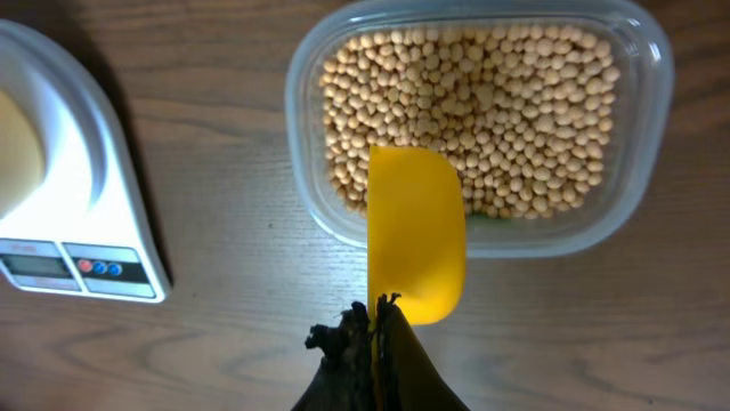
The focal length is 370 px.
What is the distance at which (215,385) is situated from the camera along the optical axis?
1.217 feet

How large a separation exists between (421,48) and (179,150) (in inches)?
7.44

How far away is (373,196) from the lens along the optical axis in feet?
0.384

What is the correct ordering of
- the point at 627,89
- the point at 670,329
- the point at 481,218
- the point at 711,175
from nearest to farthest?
the point at 627,89 → the point at 481,218 → the point at 711,175 → the point at 670,329

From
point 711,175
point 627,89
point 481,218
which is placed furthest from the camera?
point 711,175

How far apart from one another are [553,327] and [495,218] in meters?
0.144

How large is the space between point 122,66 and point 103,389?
0.357m

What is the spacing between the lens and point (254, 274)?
30.5 centimetres

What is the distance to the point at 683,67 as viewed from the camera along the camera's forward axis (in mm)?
202

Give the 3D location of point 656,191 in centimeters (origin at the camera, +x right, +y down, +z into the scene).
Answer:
(18.6, -0.8, 23.1)

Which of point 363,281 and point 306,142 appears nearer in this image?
point 306,142

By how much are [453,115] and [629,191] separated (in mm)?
86

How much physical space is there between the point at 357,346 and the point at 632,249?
255 millimetres

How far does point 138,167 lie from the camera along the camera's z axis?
280 millimetres

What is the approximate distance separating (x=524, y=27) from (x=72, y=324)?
460mm

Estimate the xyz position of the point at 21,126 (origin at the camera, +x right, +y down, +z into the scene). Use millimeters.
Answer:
(-209, -48, 225)

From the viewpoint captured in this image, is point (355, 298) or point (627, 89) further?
point (355, 298)

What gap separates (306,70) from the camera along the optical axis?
166 mm

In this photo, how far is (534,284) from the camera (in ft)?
0.885

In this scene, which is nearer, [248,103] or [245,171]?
[248,103]

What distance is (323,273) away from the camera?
0.965 ft

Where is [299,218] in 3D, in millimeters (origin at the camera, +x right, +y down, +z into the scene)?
(-46, 11, 277)

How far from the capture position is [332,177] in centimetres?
20.0
